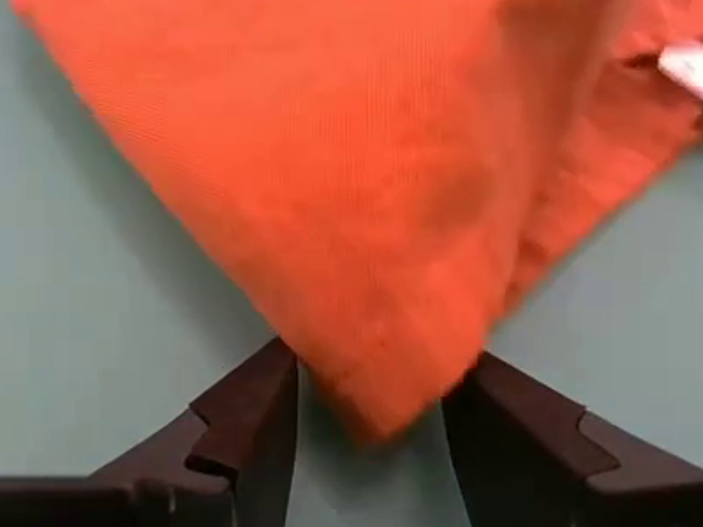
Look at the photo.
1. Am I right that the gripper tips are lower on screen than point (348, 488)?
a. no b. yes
a
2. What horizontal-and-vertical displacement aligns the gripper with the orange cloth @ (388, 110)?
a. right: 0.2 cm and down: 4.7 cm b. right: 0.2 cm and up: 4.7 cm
b
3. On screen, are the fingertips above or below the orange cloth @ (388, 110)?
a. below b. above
a
